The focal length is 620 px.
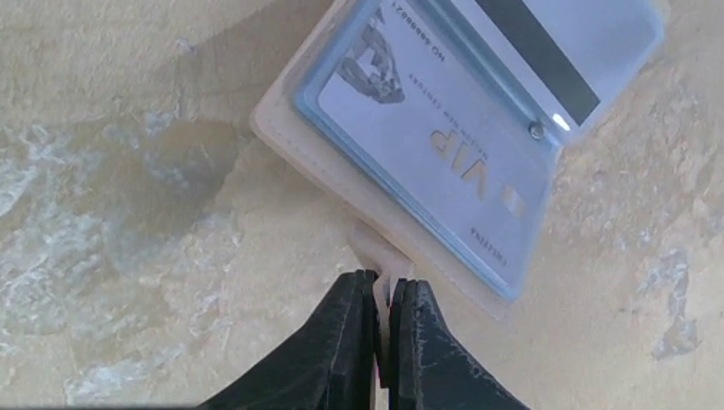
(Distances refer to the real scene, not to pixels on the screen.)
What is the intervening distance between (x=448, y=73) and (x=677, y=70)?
0.481 feet

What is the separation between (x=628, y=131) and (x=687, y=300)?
9.5 centimetres

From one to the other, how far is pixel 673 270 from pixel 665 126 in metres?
0.07

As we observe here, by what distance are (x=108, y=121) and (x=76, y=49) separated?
2.0 centimetres

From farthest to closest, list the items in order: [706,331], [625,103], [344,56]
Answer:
[706,331], [625,103], [344,56]

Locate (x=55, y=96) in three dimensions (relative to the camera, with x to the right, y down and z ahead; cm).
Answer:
(-8.2, -2.9, 17.1)

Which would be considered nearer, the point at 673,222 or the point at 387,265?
the point at 387,265

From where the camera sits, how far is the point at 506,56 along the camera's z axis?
0.583 ft

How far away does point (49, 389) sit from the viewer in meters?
0.18

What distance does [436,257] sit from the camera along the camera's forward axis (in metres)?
0.17

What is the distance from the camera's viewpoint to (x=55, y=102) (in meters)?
0.17

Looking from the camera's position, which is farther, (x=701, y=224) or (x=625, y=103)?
(x=701, y=224)

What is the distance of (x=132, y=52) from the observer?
0.18 m

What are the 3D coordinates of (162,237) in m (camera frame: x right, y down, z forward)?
(-0.058, 0.009, 0.188)

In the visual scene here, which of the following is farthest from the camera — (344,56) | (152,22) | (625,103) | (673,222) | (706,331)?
(706,331)

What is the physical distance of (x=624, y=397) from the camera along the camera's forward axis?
0.913 ft

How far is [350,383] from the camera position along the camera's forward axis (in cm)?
8.5

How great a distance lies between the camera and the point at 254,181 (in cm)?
19.6

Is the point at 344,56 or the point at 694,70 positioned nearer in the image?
the point at 344,56

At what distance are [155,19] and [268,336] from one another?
0.10 metres

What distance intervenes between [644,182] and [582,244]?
0.136 feet

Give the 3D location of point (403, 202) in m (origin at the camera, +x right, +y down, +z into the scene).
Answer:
(0.011, -0.001, 0.164)

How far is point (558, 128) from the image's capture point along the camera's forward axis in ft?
0.63
